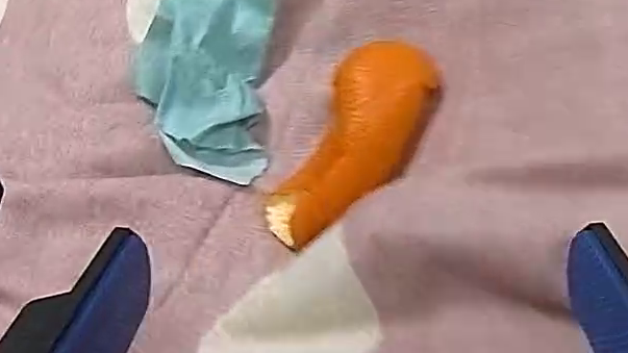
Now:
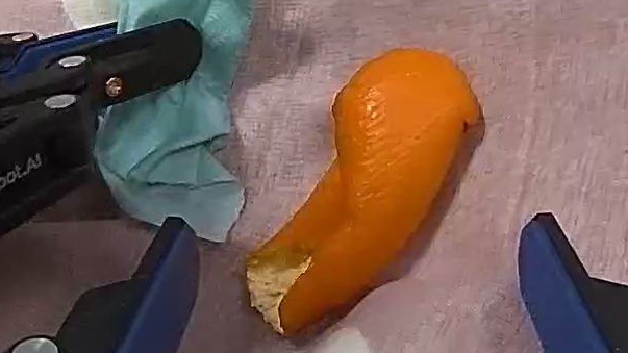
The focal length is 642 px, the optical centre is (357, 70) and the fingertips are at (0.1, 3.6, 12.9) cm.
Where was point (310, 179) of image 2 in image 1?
[315, 138]
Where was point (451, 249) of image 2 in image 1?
[417, 176]
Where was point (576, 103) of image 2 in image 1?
[504, 65]
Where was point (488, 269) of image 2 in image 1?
[440, 177]
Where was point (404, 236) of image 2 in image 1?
[382, 171]
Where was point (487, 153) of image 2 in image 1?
[445, 109]
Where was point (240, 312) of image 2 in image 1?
[259, 238]
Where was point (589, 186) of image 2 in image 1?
[514, 117]
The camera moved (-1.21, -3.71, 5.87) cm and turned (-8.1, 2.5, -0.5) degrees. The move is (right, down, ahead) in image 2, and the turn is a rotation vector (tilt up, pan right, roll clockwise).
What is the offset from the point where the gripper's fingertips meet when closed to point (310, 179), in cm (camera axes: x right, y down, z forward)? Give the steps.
In image 1: (315, 138)
Lens distortion: small
Corrected for the turn = (315, 138) rotated by (8.1, -2.5, 0.5) degrees = (287, 47)
Shift in y = 47 - 179 = -132 px
Pixels from centre = 47 - 70 = -23 px
Depth = (focal length * move down - pixels from centre * move ahead) / shift = (642 * (-3.71) - (-23) * 5.87) / (-132) = (-2381.82 - (-135.01)) / (-132) = -2246.81 / (-132) = 17.0 cm
Right of the camera = (x - centre x) * depth / focal length = (310 - 357) * 17.0 / 642 = -1.2 cm
Down from the camera = (y - centre y) * depth / focal length = (179 - 70) * 17.0 / 642 = 2.9 cm
Offset = (right, down, depth) - fingertips = (-1.2, 2.9, 17.0) - (0.1, 3.6, 12.9) = (-1.3, -0.7, 4.1) cm
Between the fingers? no
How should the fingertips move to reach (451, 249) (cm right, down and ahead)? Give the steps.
In image 1: (417, 176)
Lens distortion: small
Corrected for the turn = (417, 176) rotated by (8.1, -2.5, 0.5) degrees = (388, 84)
Shift in y = 84 - 249 = -165 px
Pixels from centre = 84 - 70 = 14 px
Depth = (focal length * move down - pixels from centre * move ahead) / shift = (642 * (-3.71) - 14 * 5.87) / (-165) = (-2381.82 - 82.18) / (-165) = -2464 / (-165) = 14.9 cm
Right of the camera ≈ 2.3 cm
Down from the camera ≈ 4.3 cm
Offset = (right, down, depth) - fingertips = (2.3, 4.3, 14.9) - (0.1, 3.6, 12.9) = (2.2, 0.7, 2.0) cm
Between the fingers? no
